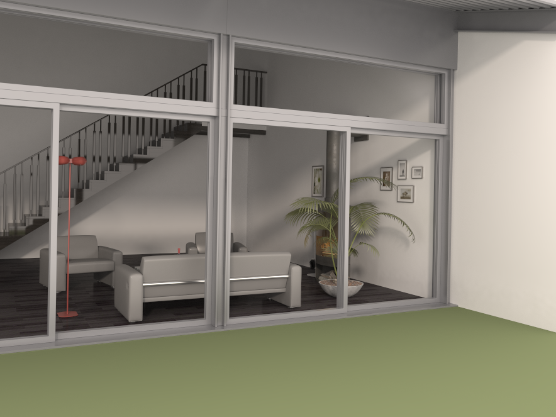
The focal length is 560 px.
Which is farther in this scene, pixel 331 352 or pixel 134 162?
pixel 134 162

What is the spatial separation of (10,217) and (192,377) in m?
8.23

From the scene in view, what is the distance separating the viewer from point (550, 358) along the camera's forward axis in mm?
5016

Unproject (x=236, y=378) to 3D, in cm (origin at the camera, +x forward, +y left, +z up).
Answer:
(433, 32, -131)

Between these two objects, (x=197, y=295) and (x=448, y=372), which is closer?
(x=448, y=372)

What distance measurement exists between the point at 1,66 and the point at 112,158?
3039mm

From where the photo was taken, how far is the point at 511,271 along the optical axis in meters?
6.46

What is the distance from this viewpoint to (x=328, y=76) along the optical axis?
10036mm

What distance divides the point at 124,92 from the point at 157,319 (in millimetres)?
8071

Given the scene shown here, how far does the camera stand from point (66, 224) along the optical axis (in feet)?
37.8

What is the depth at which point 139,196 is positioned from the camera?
12182 millimetres

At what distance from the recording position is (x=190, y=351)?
5.04 meters

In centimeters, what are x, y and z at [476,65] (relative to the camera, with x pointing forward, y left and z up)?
(691, -249, 179)

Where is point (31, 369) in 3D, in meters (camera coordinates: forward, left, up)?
(4.47, 1.95, -1.27)

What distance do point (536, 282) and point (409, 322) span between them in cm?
146

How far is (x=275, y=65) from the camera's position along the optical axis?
11986 millimetres

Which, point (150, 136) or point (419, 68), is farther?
point (150, 136)

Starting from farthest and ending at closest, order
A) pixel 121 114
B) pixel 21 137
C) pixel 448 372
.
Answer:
1. pixel 21 137
2. pixel 121 114
3. pixel 448 372

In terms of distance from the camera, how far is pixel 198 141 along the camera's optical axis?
12.7 metres

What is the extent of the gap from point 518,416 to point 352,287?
3864 millimetres

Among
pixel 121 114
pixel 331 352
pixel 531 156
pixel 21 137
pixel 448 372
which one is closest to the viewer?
pixel 448 372

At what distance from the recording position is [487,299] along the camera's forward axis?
22.3 ft

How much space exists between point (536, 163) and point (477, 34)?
188 centimetres
